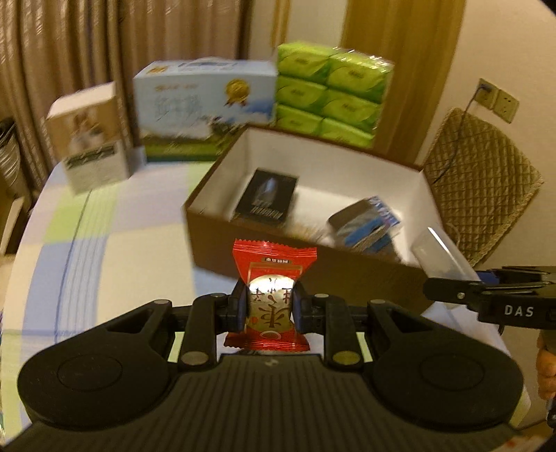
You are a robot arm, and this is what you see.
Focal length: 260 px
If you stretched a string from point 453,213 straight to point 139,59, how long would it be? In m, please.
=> 1.522
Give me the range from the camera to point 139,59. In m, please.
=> 0.978
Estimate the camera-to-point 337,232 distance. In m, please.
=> 0.382
